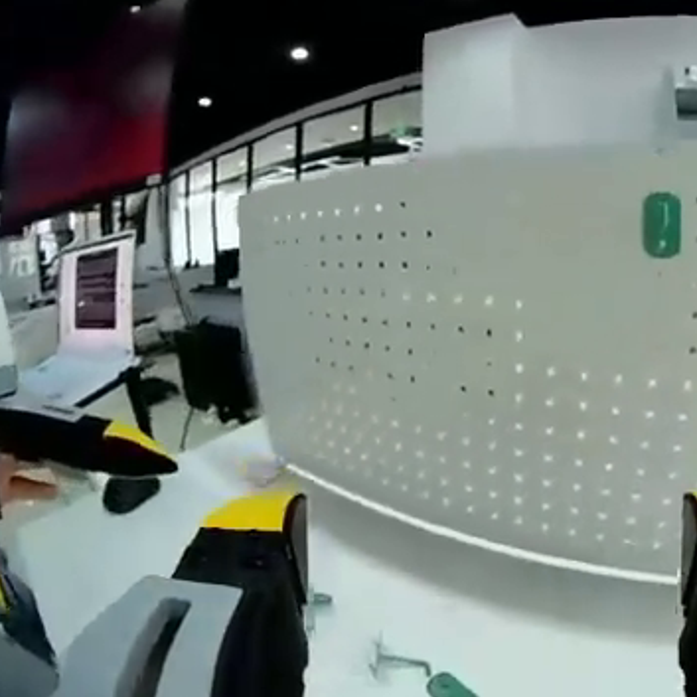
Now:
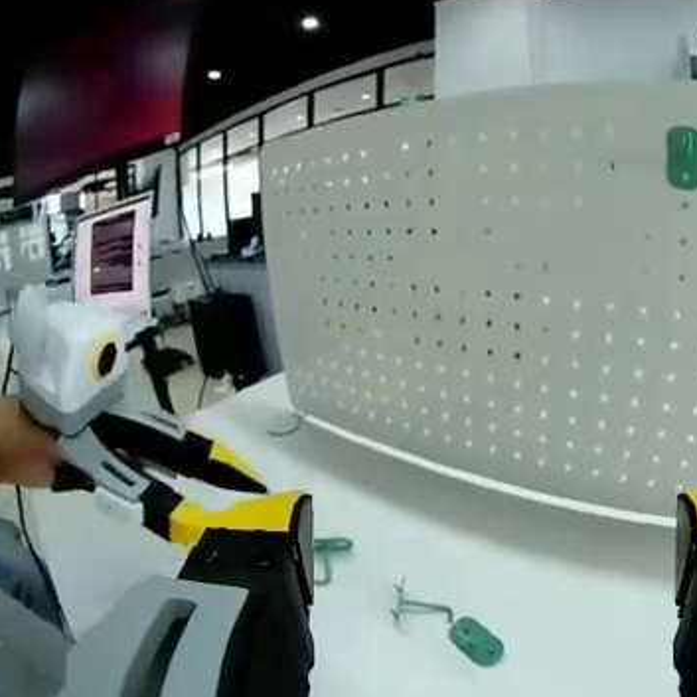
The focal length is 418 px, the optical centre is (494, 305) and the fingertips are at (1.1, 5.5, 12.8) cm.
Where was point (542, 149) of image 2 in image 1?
[520, 213]
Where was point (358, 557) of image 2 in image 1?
[338, 611]
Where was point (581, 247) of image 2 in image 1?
[556, 316]
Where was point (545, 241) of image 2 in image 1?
[523, 308]
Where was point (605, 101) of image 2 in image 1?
[582, 166]
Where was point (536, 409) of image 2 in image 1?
[511, 472]
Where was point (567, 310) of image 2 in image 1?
[542, 378]
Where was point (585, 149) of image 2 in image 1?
[563, 215]
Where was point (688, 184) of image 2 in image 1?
[665, 253]
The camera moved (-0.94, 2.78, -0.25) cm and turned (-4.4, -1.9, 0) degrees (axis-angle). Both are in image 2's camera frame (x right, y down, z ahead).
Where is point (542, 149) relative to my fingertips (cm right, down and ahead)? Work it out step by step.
In image 1: (520, 213)
Lens distortion: too large to triangulate
Depth ≈ 29.6 cm
Right of the camera ≈ 3.6 cm
Down from the camera ≈ -11.7 cm
Offset = (right, down, depth) − fingertips = (3.6, -11.7, 29.6) − (1.1, 5.5, 12.8) = (2.5, -17.2, 16.8) cm
Between the fingers? no
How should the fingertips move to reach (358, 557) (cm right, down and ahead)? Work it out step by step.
In image 1: (338, 611)
Lens distortion: too large to triangulate
Depth ≈ 29.9 cm
Right of the camera ≈ -11.7 cm
Down from the camera ≈ 21.8 cm
Offset = (right, down, depth) − fingertips = (-11.7, 21.8, 29.9) − (1.1, 5.5, 12.8) = (-12.8, 16.3, 17.1) cm
Between the fingers? no
